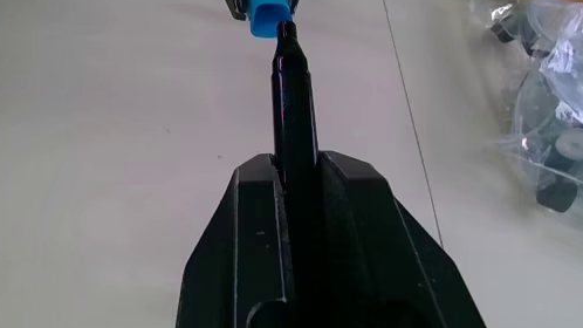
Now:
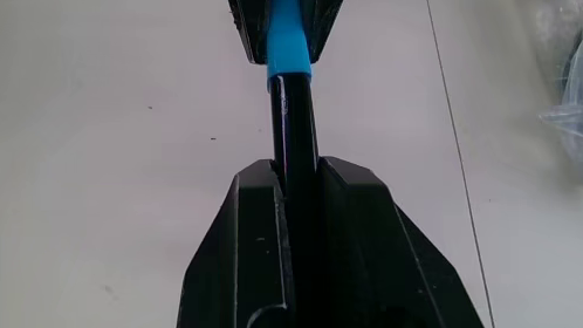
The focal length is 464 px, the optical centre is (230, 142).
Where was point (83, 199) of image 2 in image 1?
[114, 203]
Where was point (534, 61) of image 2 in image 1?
[488, 106]
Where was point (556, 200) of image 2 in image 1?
[512, 221]
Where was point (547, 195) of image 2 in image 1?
[503, 216]
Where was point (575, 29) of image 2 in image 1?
[520, 80]
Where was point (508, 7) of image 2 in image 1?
[465, 62]
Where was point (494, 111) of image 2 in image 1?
[456, 146]
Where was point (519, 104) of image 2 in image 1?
[477, 141]
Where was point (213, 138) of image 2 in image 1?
[219, 159]
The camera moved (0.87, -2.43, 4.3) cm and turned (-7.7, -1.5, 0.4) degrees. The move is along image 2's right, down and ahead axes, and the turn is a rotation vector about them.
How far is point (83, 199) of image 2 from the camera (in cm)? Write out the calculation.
Match in image 1: (114, 203)
Lens distortion: small
With the camera's turn undone = (114, 203) rotated by (7.7, 1.5, -0.4) degrees = (128, 141)
Disparity in y = 141 - 199 = -58 px
Pixels from centre = 141 - 142 = -1 px
Depth = (focal length * move down - pixels from centre * move ahead) / disparity = (464 * (-2.43) - (-1) * 4.3) / (-58) = (-1127.52 - (-4.3)) / (-58) = -1123.22 / (-58) = 19.4 cm
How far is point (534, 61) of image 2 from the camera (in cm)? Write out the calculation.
Match in image 1: (488, 106)
Lens distortion: small
With the camera's turn undone = (488, 106) rotated by (7.7, 1.5, -0.4) degrees = (509, 39)
Disparity in x = 509 - 534 = -25 px
Pixels from centre = 509 - 230 = 279 px
Depth = (focal length * move right - pixels from centre * move ahead) / disparity = (464 * 0.87 - 279 * 4.3) / (-25) = (403.68 - 1199.7) / (-25) = -796.02 / (-25) = 31.8 cm
